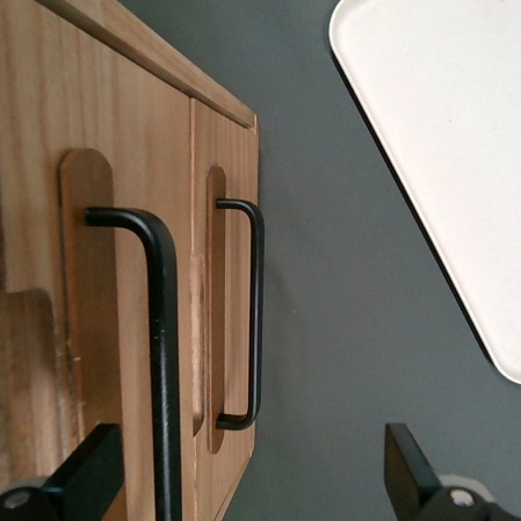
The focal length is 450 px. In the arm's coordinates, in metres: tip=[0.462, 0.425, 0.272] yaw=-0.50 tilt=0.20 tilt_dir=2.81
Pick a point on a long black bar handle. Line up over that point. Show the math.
Long black bar handle: at (161, 382)
Where the gripper would land: (327, 285)
Gap right in the picture ≈ -0.043 m
Gap up in the picture ≈ 0.006 m (measured in the arm's xy plane; from this camera angle, the point appears below the landing spot)
Picture right, in the arm's axes = (cos(yaw), sin(yaw)) = (cos(-0.50), sin(-0.50)) = (0.878, -0.479)
Picture up, in the arm's axes = (-sin(yaw), cos(yaw)) = (0.479, 0.878)
Move = gap right · picture right + gap up · picture up = -0.043 · (0.878, -0.479) + 0.006 · (0.479, 0.878) = (-0.035, 0.026) m
Goal = tip + move = (0.462, 0.425) + (-0.035, 0.026) = (0.427, 0.451) m
Distance to move = √((-0.035)² + 0.026²) = 0.044 m
Lined up before the move (within 0.02 m)? 0.044 ≥ 0.02, so no
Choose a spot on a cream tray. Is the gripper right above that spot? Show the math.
Cream tray: at (503, 151)
Where the gripper would land: (327, 285)
Gap right in the picture ≈ 0.151 m
Gap up in the picture ≈ 0.121 m
Picture right, in the arm's axes = (cos(yaw), sin(yaw)) = (cos(-0.50), sin(-0.50)) = (0.878, -0.479)
Picture up, in the arm's axes = (-sin(yaw), cos(yaw)) = (0.479, 0.878)
Move = gap right · picture right + gap up · picture up = 0.151 · (0.878, -0.479) + 0.121 · (0.479, 0.878) = (0.191, 0.034) m
Goal = tip + move = (0.462, 0.425) + (0.191, 0.034) = (0.653, 0.459) m
Distance to move = √(0.191² + 0.034²) = 0.194 m
Lined up (within 0.02 m)? 0.194 ≥ 0.02, so no
